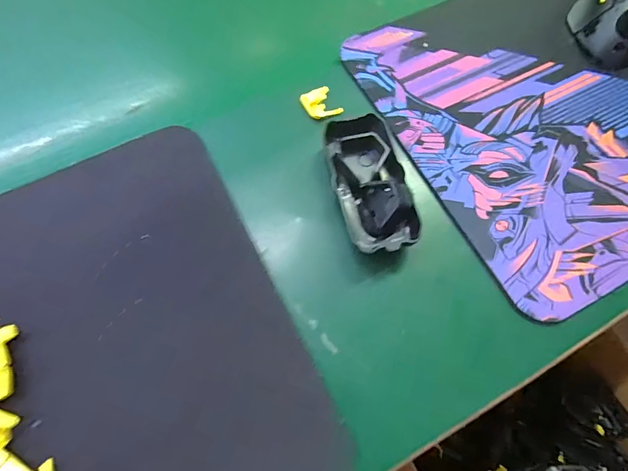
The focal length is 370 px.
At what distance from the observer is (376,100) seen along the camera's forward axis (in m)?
0.329

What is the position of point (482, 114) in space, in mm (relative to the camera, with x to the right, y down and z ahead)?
(146, -105, 324)

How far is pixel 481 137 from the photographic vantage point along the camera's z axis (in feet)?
1.039

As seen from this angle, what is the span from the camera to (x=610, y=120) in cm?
32.3

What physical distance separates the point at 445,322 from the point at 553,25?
1.031 feet

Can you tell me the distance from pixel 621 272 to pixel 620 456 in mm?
621

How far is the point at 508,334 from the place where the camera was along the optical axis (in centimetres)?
26.4

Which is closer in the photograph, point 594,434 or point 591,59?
point 591,59

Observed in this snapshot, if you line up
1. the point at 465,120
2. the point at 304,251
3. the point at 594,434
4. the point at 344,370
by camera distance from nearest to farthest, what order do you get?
the point at 344,370 < the point at 304,251 < the point at 465,120 < the point at 594,434

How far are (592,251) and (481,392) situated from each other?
13.8 centimetres

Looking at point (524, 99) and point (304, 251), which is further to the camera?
point (524, 99)

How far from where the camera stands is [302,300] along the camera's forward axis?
0.272 metres

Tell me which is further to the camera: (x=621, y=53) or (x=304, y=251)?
(x=621, y=53)

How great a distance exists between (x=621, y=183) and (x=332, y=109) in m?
0.243

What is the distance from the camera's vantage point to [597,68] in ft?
1.122

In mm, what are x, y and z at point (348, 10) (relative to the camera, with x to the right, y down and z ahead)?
(68, -438, 728)

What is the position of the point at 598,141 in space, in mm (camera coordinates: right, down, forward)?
(240, -79, 315)

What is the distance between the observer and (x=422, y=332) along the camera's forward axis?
0.272 metres

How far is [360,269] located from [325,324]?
48 mm

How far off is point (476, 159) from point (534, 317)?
5.13 inches

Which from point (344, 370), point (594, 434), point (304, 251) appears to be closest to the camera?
point (344, 370)

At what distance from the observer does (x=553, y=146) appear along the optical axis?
12.37 inches

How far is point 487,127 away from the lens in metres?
0.319
